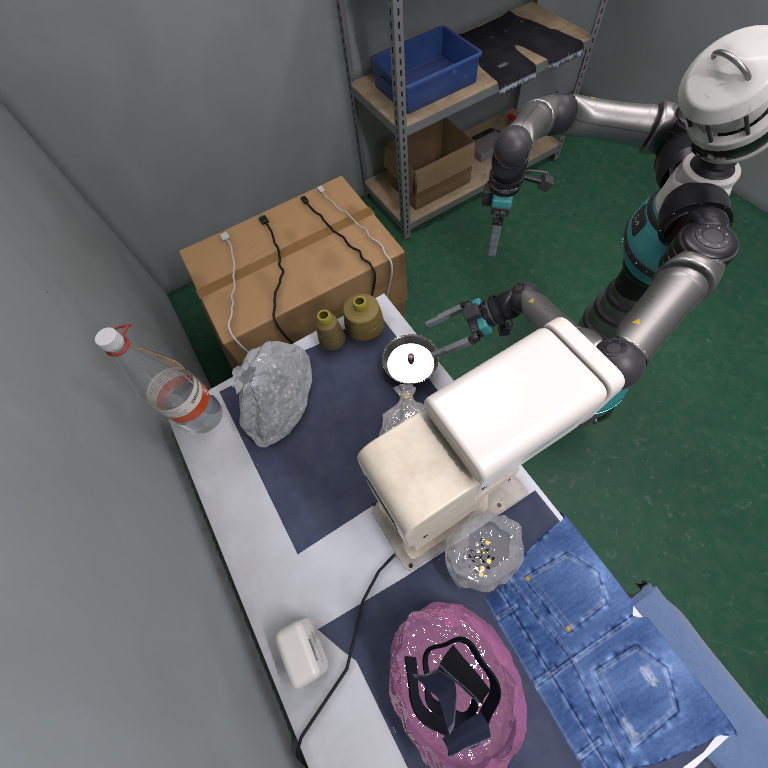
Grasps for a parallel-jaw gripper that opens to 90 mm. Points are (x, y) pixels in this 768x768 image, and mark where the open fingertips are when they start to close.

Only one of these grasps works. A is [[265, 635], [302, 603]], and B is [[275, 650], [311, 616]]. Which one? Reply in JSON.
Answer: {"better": "B", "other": "misses"}

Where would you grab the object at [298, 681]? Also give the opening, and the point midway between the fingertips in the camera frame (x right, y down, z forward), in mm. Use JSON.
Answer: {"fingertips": [[279, 662], [317, 629]], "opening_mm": 89, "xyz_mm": [-165, 509, 821]}

